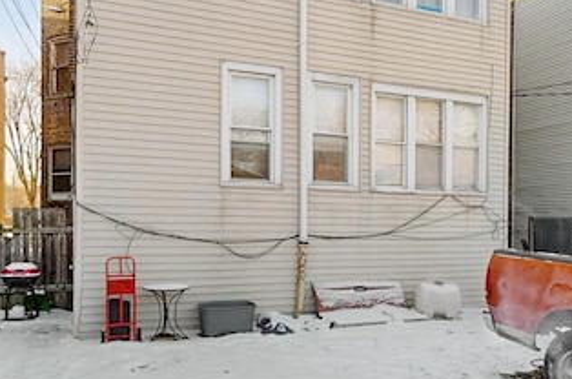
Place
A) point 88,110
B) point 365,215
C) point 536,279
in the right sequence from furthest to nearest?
point 365,215 > point 88,110 > point 536,279

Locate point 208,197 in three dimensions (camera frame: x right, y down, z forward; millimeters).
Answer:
(-1050, 89, 8549)

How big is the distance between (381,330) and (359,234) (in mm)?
1714

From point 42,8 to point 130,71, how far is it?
9985 millimetres

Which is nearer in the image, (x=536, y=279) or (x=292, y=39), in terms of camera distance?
(x=536, y=279)

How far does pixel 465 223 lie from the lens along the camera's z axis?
1033cm

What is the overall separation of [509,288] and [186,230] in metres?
4.38

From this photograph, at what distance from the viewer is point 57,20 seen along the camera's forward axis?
52.4ft

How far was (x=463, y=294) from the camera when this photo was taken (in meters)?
10.3

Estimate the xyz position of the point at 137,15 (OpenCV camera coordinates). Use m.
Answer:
(-1.96, -2.31, 8.01)

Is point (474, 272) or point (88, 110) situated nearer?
point (88, 110)

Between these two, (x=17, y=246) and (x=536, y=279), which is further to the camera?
(x=17, y=246)

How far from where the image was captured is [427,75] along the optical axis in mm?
9907

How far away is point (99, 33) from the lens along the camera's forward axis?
25.7 feet

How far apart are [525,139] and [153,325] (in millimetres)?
11002

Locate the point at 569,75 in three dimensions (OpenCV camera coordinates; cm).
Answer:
(667, -268, 1385)

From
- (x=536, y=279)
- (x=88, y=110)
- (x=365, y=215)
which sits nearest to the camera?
(x=536, y=279)

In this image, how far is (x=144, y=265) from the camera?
8.21 metres

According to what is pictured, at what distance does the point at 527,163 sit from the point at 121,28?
439 inches

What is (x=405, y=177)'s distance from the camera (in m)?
9.90

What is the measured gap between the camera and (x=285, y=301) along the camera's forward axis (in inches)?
355

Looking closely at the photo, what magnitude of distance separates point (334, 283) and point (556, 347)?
4403mm

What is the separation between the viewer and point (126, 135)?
8040 millimetres
